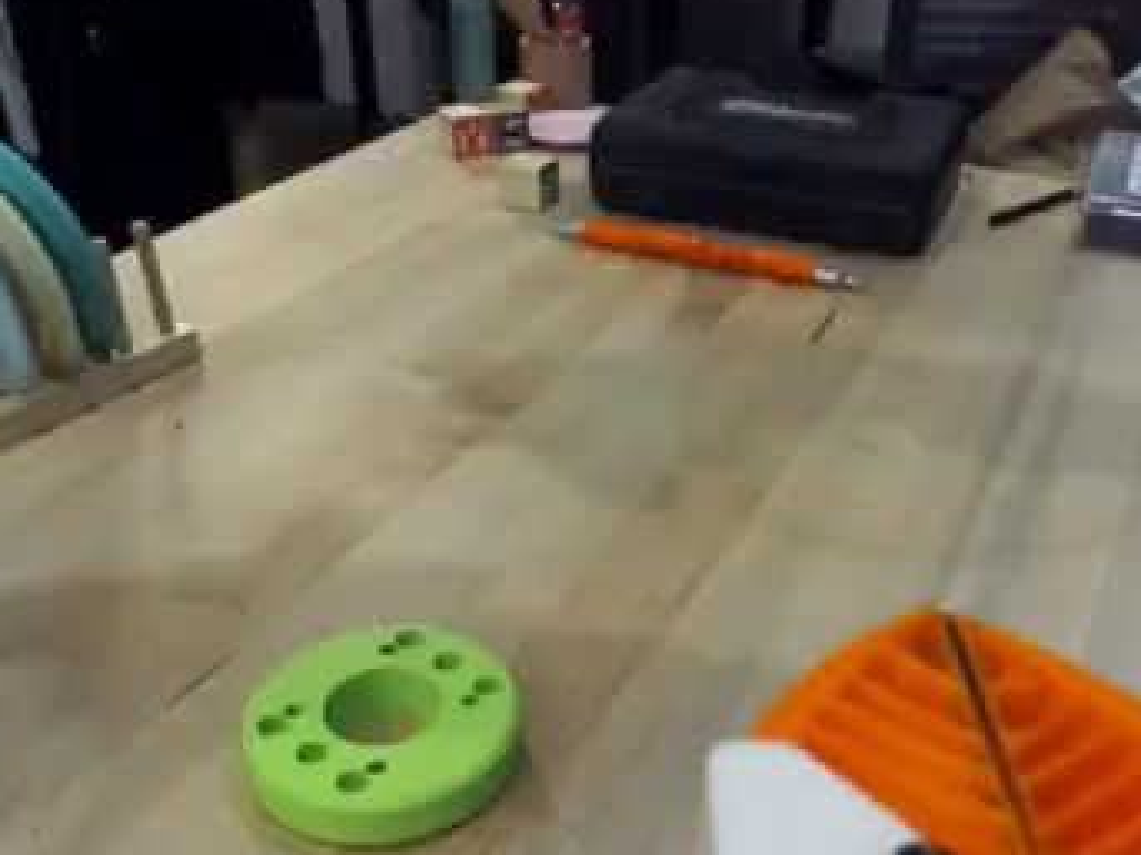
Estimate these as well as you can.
[request] What gripper opening do I need for the bright-green disc at pixel x=380, y=720?
[reply] 85 millimeters
[request] which is deeper the bright-green disc at pixel x=380, y=720 or the orange pen
[reply] The orange pen
